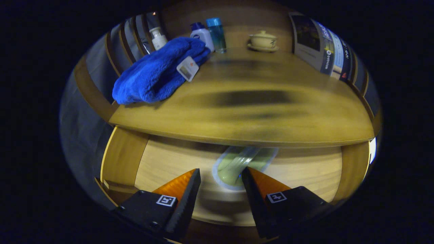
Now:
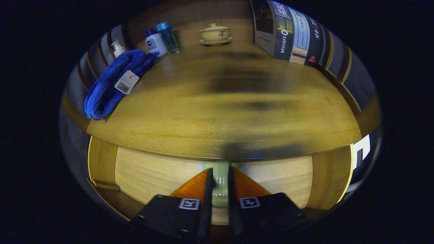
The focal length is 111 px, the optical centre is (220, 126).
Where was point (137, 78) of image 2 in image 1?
[197, 67]
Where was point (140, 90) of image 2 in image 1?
[213, 80]
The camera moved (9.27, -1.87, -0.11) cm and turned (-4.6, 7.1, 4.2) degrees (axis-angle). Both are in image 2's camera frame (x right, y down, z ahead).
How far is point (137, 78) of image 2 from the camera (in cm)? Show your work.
In image 1: (197, 67)
Lens distortion: too large to triangulate
Depth ≈ 14.8 cm
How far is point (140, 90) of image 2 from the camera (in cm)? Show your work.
In image 1: (213, 80)
Lens distortion: too large to triangulate
Depth ≈ 13.3 cm
